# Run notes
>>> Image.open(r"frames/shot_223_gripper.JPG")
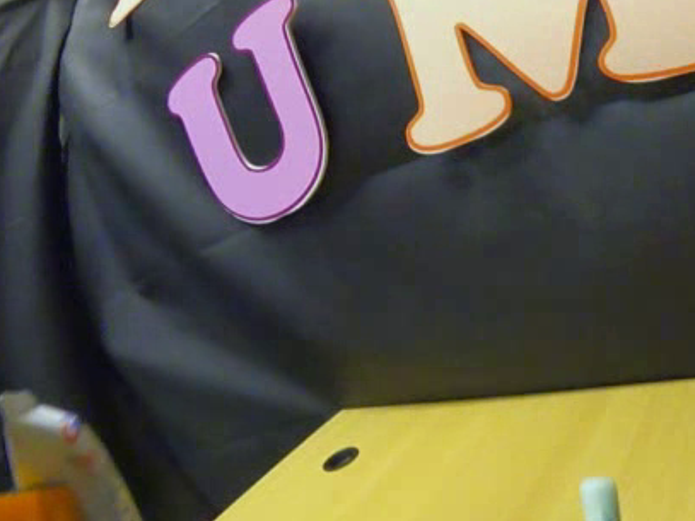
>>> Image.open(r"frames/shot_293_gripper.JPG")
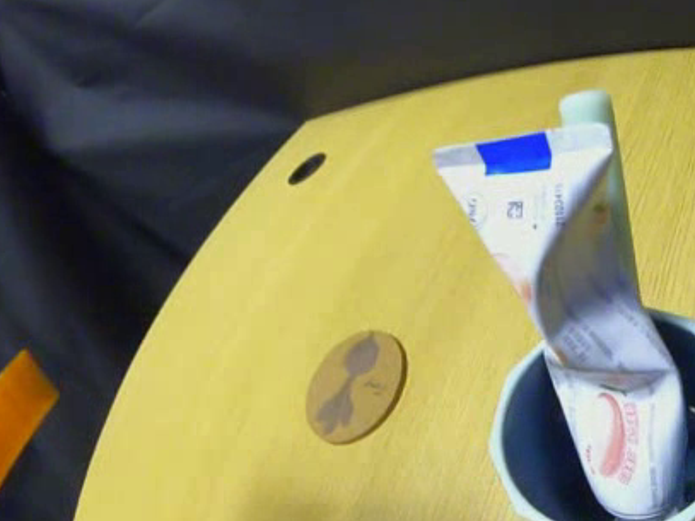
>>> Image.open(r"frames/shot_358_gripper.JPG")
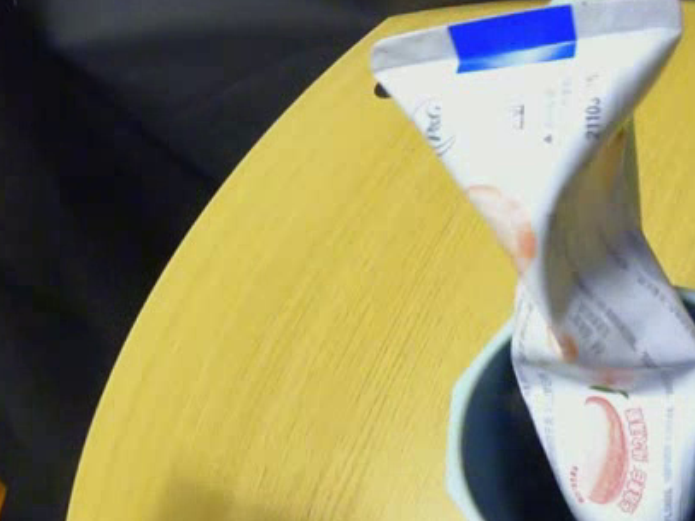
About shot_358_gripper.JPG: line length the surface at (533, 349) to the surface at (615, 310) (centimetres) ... 1.7
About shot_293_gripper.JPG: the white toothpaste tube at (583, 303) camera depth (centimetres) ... 13.0
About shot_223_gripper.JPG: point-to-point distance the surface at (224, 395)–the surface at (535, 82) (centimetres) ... 66.7
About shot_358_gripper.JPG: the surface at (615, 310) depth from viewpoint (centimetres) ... 8.3
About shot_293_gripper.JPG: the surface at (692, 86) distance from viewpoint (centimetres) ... 37.6
